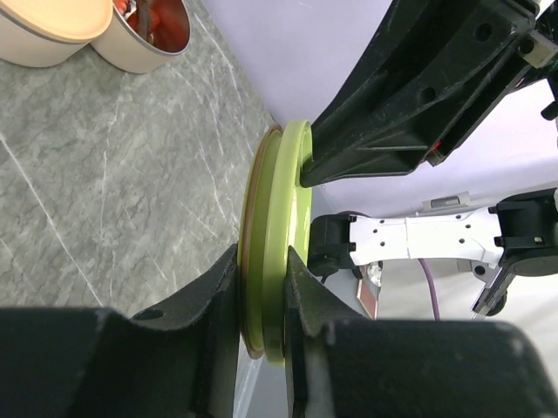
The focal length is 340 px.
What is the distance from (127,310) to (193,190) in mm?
177

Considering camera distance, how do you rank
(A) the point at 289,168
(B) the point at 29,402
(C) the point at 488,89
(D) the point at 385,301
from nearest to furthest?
1. (B) the point at 29,402
2. (A) the point at 289,168
3. (C) the point at 488,89
4. (D) the point at 385,301

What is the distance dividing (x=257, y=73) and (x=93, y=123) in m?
0.383

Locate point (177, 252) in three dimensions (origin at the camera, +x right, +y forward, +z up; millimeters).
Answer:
(-124, 422, -52)

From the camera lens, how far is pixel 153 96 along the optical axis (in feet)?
1.421

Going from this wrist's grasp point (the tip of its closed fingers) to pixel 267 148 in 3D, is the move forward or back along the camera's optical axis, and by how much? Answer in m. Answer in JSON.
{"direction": "back", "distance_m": 0.021}

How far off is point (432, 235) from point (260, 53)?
0.442 m

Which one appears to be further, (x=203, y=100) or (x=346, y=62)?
(x=346, y=62)

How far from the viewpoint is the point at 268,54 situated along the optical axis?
632 mm

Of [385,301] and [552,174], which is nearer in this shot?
[552,174]

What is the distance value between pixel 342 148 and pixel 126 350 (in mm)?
162

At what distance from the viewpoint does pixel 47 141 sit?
314mm

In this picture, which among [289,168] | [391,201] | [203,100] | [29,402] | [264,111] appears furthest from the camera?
[391,201]

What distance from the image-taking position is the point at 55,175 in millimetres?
315

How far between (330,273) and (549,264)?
0.905ft

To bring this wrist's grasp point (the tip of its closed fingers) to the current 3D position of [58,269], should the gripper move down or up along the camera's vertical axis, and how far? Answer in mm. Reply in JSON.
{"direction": "down", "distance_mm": 35}

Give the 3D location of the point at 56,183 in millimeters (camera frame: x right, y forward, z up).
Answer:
(-206, 314, 26)

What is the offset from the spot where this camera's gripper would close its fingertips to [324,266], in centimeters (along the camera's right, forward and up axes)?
(7.6, 35.9, -6.5)

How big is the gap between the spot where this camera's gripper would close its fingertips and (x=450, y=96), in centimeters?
12.5

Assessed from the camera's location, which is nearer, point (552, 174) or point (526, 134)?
point (526, 134)

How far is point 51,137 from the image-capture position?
318 millimetres

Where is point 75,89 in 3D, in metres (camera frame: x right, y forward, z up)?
(-0.207, 0.346, 0.125)

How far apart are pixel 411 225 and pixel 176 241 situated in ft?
1.045

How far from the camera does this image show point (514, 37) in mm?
142

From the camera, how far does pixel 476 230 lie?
1.432 feet

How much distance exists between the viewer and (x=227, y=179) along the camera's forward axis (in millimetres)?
531

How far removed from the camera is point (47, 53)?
11.47 inches
